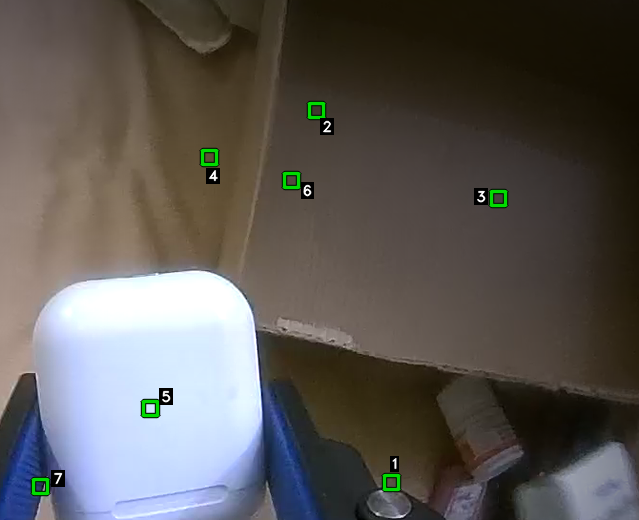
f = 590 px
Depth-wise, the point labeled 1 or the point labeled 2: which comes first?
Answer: The nearer one is the point labeled 1.
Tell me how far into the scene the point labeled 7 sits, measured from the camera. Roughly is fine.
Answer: Roughly 93 millimetres from the viewpoint.
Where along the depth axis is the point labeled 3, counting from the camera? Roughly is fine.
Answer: Looks like 318 millimetres.
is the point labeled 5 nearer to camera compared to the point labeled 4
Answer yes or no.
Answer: yes
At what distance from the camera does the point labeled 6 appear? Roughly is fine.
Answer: Somewhere near 291 millimetres.
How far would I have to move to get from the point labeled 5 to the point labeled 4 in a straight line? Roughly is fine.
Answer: About 211 millimetres apart.
